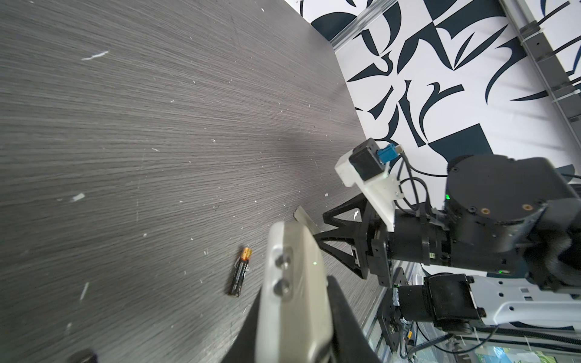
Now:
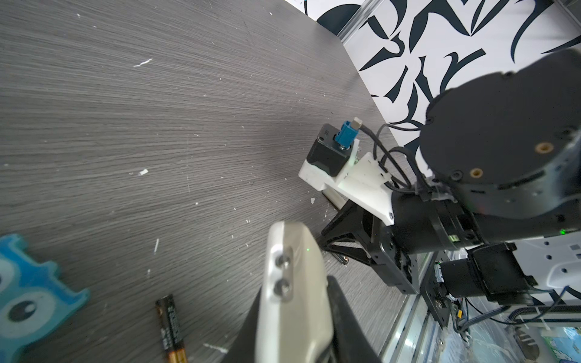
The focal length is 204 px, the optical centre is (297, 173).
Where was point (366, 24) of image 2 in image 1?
[359, 36]
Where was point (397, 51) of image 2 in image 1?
[385, 69]
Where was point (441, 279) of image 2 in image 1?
[397, 303]
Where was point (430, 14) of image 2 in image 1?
[420, 41]
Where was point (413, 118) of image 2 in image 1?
[392, 138]
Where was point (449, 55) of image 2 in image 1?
[432, 84]
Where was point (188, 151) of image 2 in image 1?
[142, 170]
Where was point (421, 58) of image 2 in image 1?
[407, 81]
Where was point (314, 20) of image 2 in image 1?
[308, 22]
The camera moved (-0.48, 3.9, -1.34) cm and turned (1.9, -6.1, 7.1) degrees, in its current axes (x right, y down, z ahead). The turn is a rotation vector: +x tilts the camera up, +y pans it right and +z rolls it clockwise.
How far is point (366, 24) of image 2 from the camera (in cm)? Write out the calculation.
Same point in image 1: (359, 36)
Lens distortion: small, but non-square pixels can throw off triangulation
Depth ≈ 76.3 cm
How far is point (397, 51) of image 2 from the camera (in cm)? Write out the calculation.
Same point in image 1: (385, 69)
Lens distortion: small, but non-square pixels can throw off triangulation
Depth ≈ 70.8 cm
